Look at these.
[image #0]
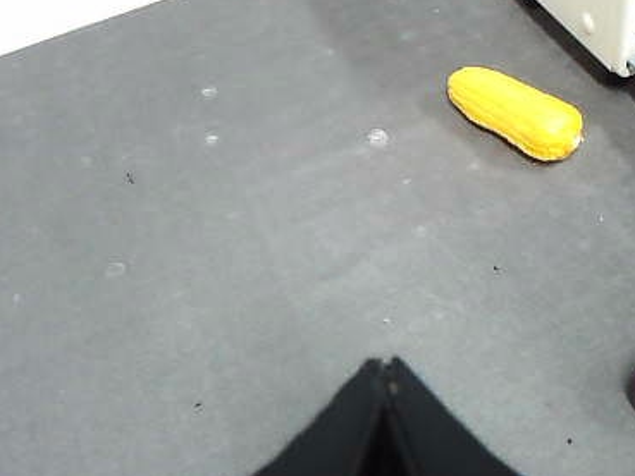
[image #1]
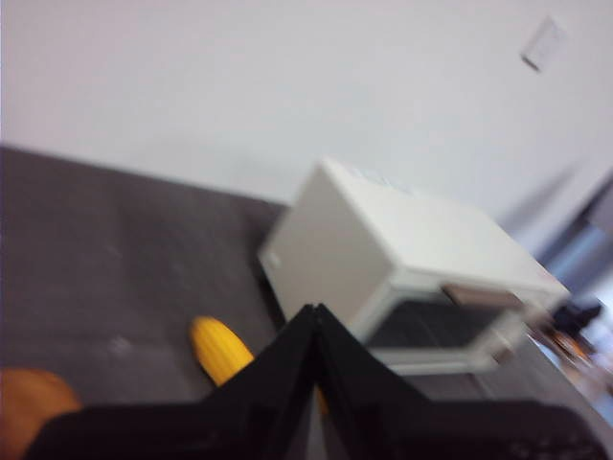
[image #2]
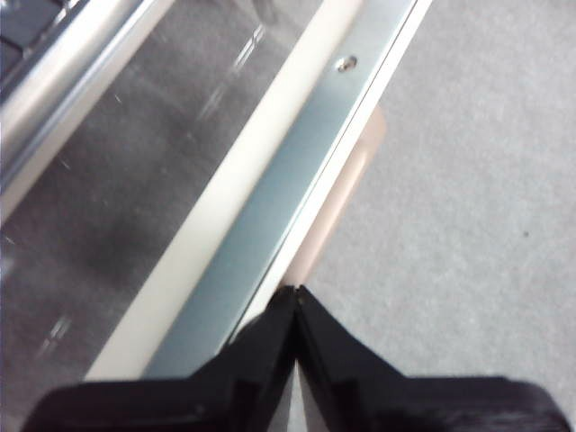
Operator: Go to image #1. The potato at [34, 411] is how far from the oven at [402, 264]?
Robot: 31.7 cm
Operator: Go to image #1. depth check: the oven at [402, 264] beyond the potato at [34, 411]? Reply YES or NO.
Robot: YES
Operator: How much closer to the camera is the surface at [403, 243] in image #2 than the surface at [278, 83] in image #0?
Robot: 46.9 cm
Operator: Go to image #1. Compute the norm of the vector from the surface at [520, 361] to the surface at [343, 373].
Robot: 87.5 cm
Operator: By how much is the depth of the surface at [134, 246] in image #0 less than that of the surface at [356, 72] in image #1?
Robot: 13.5 cm
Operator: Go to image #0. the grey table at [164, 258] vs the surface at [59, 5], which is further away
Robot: The surface at [59, 5]
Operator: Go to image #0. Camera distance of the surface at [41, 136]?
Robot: 73.8 cm
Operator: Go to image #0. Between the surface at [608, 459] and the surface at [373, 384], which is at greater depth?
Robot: The surface at [608, 459]
